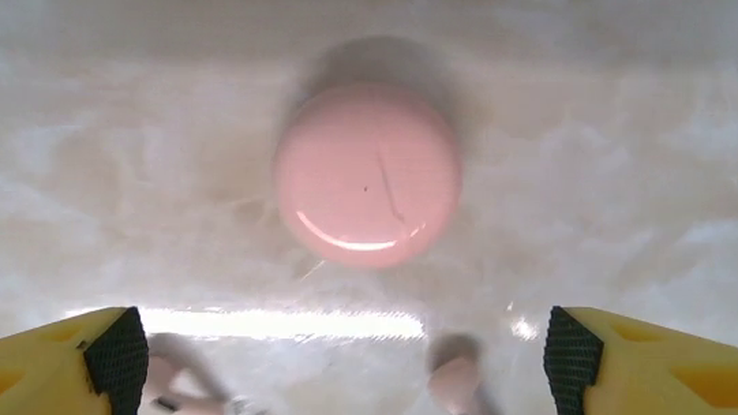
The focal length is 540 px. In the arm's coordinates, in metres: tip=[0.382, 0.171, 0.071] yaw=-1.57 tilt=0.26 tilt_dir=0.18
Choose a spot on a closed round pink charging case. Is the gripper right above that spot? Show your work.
Closed round pink charging case: pixel (370, 174)
Spot straight below the gripper: (354, 236)
Offset right in the picture ~ 0.004 m
Offset up in the picture ~ 0.016 m
Picture right, in the arm's axes = (cos(yaw), sin(yaw)) = (cos(-1.57), sin(-1.57)) = (0.001, -1.000)
Picture up, in the arm's axes = (-sin(yaw), cos(yaw)) = (1.000, 0.001)
Move = offset right * picture right + offset up * picture up = 0.004 * (0.001, -1.000) + 0.016 * (1.000, 0.001) = (0.016, -0.004) m
Goal = tip + move = (0.382, 0.171) + (0.016, -0.004) = (0.398, 0.167) m
Length of the move = sqrt(0.016**2 + (-0.004)**2) = 0.016 m
Lined up (within 0.02 m)? 0.016 < 0.02, so yes
